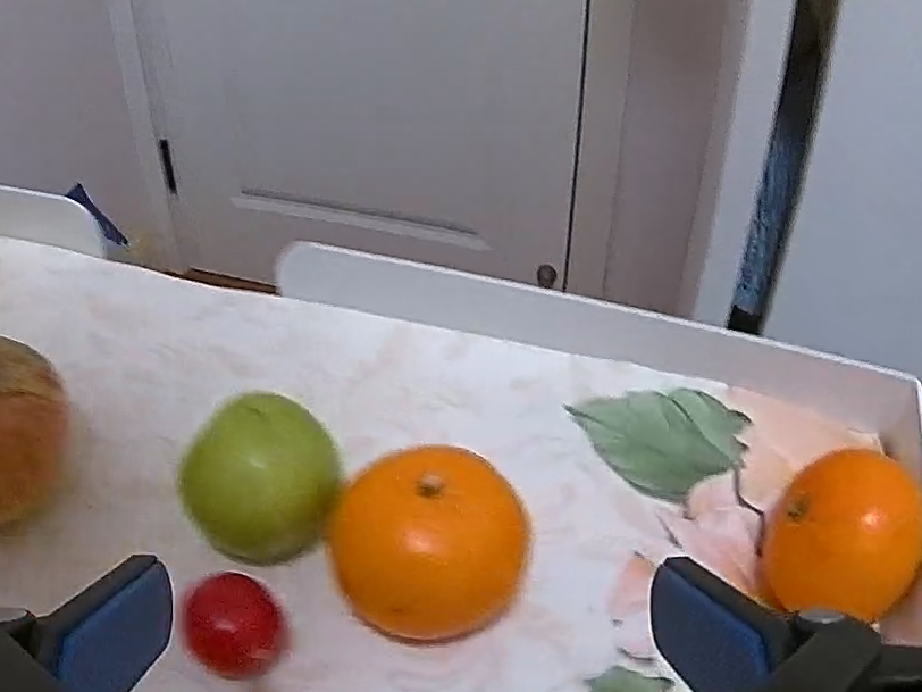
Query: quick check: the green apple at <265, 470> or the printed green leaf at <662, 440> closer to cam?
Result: the green apple
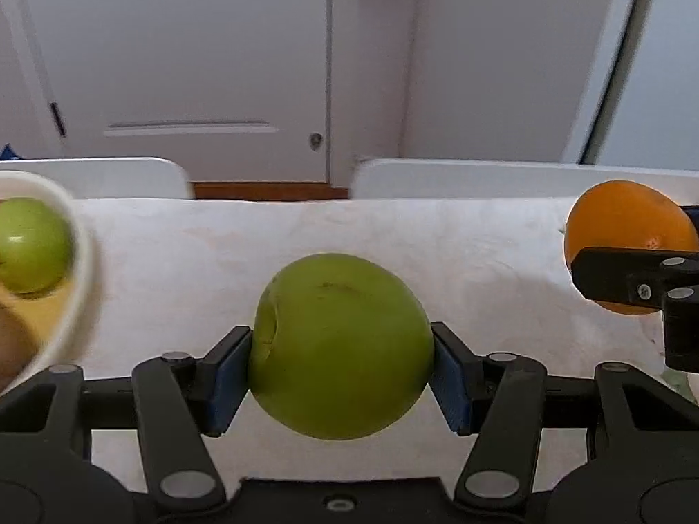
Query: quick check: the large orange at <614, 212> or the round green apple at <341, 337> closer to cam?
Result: the round green apple
